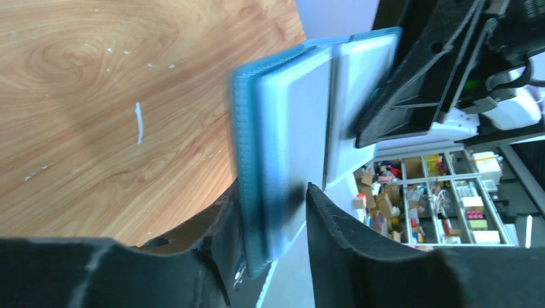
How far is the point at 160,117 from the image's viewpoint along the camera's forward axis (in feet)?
0.780

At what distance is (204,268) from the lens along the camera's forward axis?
7.1 cm

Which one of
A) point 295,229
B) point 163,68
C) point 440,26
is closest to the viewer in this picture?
point 295,229

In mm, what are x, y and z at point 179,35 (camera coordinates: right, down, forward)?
(-97, -120, 273)

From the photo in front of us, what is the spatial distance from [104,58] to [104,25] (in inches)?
1.02

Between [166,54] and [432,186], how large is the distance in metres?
5.028

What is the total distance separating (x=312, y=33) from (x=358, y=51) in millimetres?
601

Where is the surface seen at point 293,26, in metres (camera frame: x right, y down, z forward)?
(0.034, -0.279, 0.593)

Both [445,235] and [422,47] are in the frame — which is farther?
[445,235]

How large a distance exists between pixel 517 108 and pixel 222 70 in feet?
1.368

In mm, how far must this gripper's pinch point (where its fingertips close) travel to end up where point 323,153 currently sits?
36

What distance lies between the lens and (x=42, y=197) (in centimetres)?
15.4

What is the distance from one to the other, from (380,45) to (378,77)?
0.020m

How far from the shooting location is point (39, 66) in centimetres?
16.2

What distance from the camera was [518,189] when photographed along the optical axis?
4064mm

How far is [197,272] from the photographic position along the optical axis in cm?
6.4

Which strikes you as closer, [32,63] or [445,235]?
[32,63]

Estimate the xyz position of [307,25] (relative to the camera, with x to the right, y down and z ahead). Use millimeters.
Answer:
(74, -326, 688)

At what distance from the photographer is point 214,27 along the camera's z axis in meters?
0.331

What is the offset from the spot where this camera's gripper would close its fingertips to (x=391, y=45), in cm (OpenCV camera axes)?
(7.3, -8.8, 2.6)

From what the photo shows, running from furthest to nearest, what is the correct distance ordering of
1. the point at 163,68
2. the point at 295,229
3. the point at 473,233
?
the point at 473,233 > the point at 163,68 > the point at 295,229

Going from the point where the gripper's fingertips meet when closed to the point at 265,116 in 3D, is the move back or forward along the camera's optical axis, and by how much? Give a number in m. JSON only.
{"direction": "back", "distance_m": 0.046}

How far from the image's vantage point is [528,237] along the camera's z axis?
371.0 cm

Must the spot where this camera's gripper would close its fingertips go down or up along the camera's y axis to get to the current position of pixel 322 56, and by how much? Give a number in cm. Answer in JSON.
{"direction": "up", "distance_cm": 6.5}

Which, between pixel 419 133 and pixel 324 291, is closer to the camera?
pixel 324 291

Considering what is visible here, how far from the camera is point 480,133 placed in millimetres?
483

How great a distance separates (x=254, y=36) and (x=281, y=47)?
104 mm
